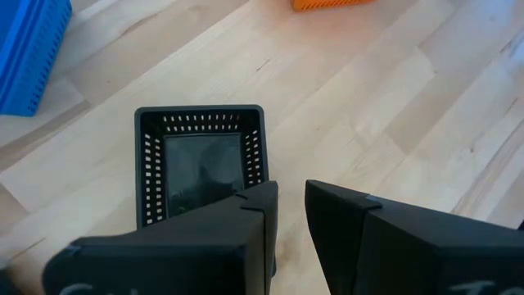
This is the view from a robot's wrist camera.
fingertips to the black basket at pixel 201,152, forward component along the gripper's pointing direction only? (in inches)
6.5 inches
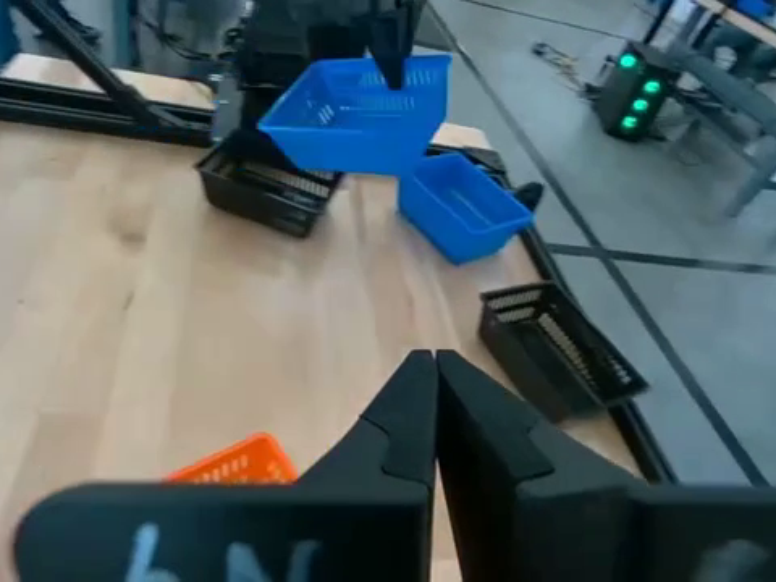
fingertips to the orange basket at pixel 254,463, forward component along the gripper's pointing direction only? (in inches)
8.2 inches
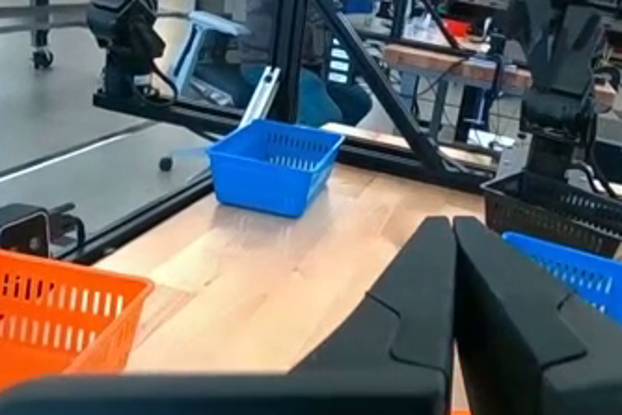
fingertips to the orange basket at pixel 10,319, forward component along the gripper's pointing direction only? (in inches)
7.7 inches
